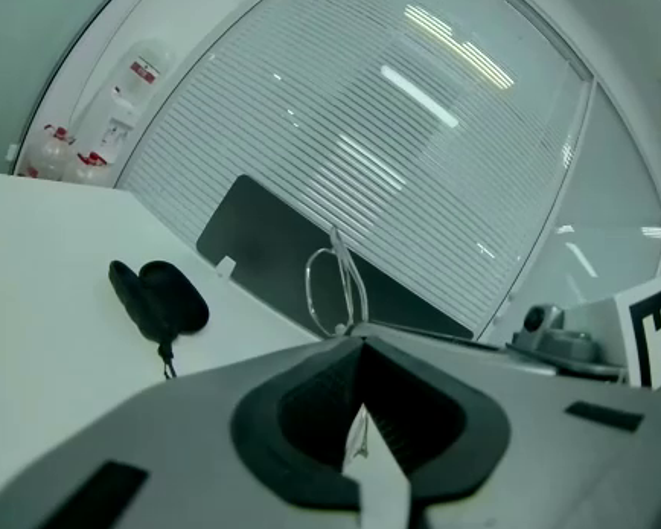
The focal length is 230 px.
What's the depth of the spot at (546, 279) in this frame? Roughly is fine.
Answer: 58 cm.
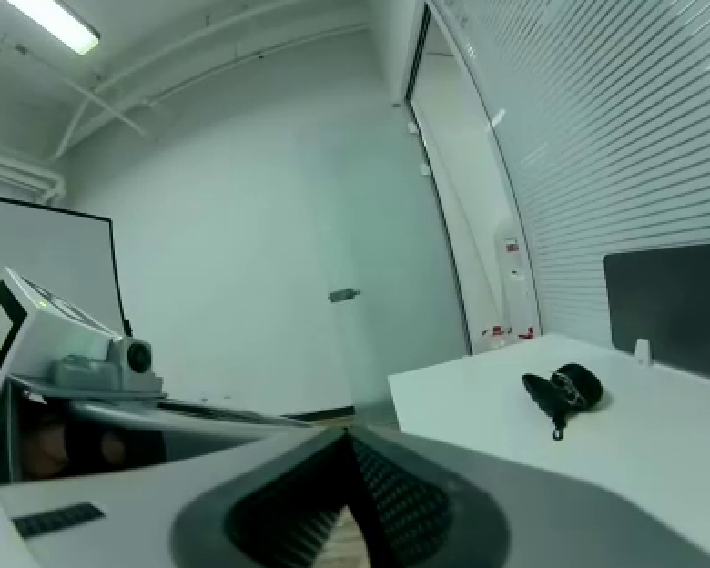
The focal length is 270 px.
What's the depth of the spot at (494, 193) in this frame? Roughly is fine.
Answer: 195 cm.
